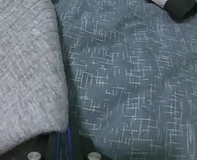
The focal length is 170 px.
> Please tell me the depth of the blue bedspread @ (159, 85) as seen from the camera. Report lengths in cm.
Roughly 16.7 cm.
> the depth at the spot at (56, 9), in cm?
Roughly 20.9 cm.
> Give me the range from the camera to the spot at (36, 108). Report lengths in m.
Roughly 0.115 m.
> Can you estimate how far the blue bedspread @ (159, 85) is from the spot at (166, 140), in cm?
Roughly 5.7 cm.
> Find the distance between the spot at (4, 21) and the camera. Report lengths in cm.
Roughly 16.4 cm.
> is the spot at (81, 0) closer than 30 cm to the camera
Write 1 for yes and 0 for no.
1
